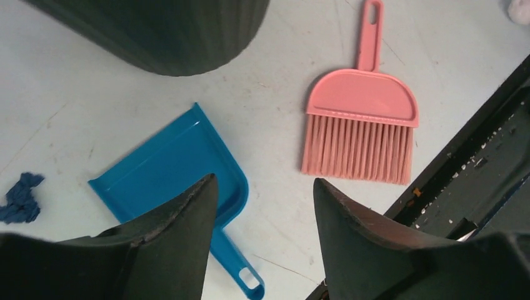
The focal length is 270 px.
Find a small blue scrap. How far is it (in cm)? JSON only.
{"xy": [20, 212], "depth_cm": 24.3}
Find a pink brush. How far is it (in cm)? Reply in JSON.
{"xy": [361, 105], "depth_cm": 28.2}
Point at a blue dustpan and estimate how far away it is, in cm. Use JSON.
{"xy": [184, 153], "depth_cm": 26.8}
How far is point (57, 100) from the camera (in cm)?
25.9
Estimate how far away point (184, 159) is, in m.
0.268
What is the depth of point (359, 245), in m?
0.073
